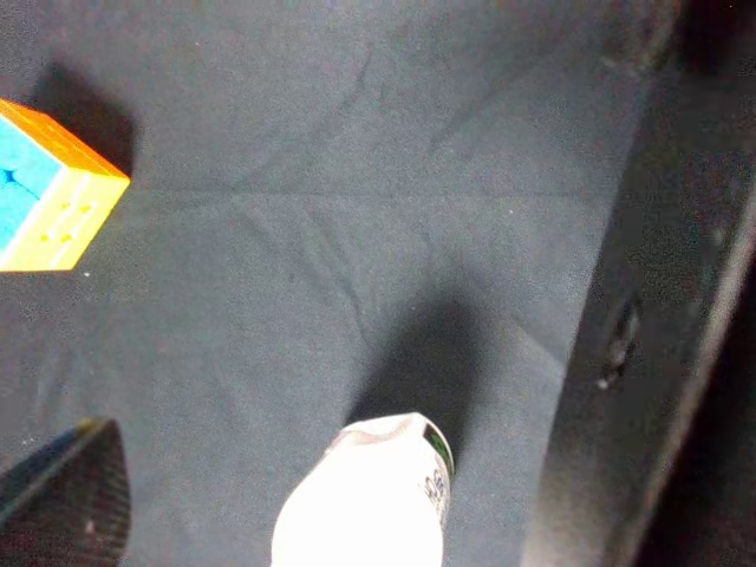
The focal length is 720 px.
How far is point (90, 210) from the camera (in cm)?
34.2
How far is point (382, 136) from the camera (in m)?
0.34
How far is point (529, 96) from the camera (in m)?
0.33
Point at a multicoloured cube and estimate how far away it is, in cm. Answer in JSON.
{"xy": [47, 189], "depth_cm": 30.3}
